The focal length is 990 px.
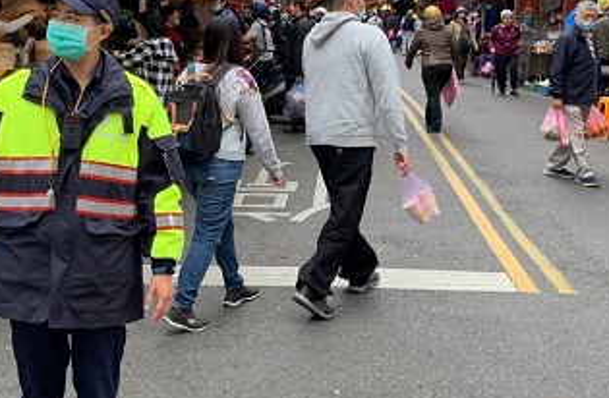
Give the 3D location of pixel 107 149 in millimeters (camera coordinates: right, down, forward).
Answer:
(-634, -158, 3145)

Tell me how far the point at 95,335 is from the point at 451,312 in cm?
333

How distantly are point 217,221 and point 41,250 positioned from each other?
9.08ft

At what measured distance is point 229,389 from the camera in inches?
191

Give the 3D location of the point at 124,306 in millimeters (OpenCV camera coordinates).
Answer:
(-586, 350, 3201)

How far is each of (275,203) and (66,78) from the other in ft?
20.7

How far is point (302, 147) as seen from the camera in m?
13.4

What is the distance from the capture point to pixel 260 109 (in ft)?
19.8

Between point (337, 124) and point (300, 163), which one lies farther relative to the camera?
point (300, 163)

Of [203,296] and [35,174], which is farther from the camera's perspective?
[203,296]

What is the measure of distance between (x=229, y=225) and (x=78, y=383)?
9.32ft

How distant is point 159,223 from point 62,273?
0.36 metres

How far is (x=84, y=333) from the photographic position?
326 centimetres

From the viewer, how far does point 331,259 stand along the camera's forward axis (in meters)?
5.94

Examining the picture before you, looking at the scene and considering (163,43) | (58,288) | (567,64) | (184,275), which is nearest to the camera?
(58,288)

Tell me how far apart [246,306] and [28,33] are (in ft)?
18.3

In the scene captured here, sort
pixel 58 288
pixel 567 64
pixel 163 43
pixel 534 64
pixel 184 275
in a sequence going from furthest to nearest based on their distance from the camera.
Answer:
pixel 534 64
pixel 567 64
pixel 163 43
pixel 184 275
pixel 58 288

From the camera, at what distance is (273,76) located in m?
15.0

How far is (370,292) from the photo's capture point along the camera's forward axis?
6565mm

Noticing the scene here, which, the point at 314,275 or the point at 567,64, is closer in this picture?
the point at 314,275

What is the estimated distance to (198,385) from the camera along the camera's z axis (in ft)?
16.0

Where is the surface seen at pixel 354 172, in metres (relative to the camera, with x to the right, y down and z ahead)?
(0.30, -0.16, 5.98)

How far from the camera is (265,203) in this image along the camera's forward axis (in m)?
9.47
